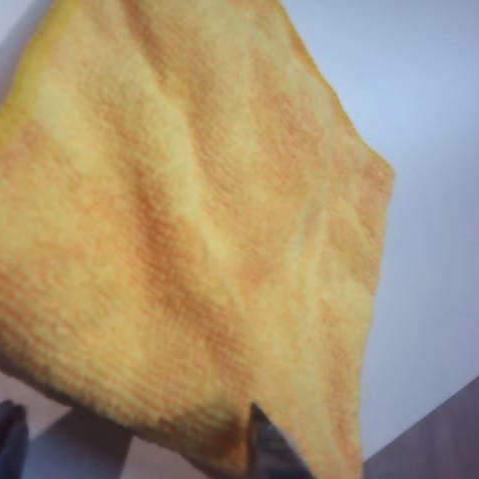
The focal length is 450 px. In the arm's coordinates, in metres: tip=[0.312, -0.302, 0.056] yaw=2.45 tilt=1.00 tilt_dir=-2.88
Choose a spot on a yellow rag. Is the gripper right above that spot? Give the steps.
Yellow rag: pixel (158, 225)
Going straight down, the gripper lands at: (114, 418)
Gap right in the image ≈ 0.007 m
Gap up in the image ≈ 0.045 m
Image right, in the arm's axes = (cos(yaw), sin(yaw)) = (cos(2.45), sin(2.45)) = (-0.770, 0.638)
Image up, in the arm's axes = (-sin(yaw), cos(yaw)) = (-0.638, -0.770)
Move = gap right · image right + gap up · image up = 0.007 · (-0.770, 0.638) + 0.045 · (-0.638, -0.770) = (-0.034, -0.030) m
New position = tip + move = (0.312, -0.302) + (-0.034, -0.030) = (0.278, -0.332) m
Length of the move = √((-0.034)² + (-0.030)²) = 0.045 m
Lined up (within 0.02 m)? 0.045 ≥ 0.02, so no
